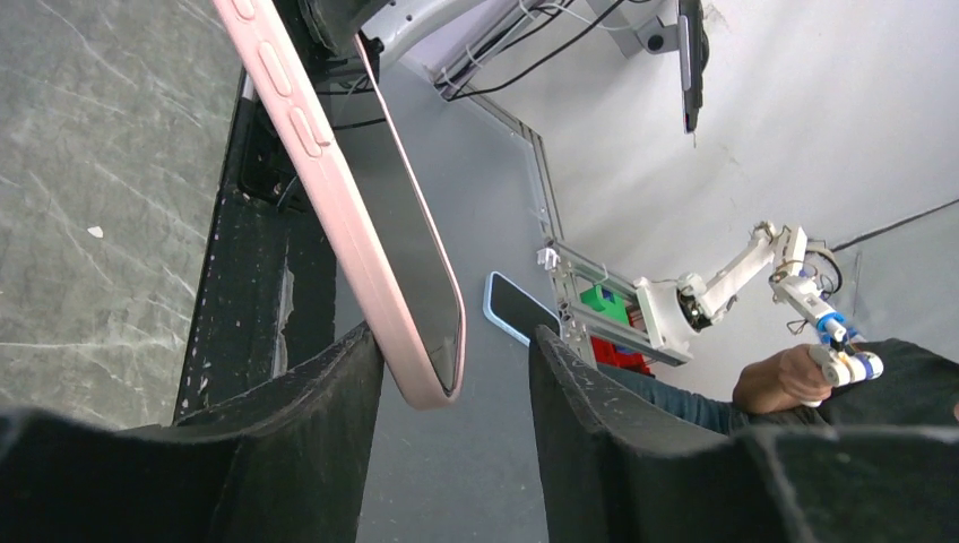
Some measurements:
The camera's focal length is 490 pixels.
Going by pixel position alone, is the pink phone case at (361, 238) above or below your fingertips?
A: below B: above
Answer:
B
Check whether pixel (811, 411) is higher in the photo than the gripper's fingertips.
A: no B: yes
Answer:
A
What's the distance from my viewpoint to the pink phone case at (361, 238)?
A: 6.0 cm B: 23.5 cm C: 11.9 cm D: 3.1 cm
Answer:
C
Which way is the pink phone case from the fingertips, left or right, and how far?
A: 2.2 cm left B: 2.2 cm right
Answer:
A
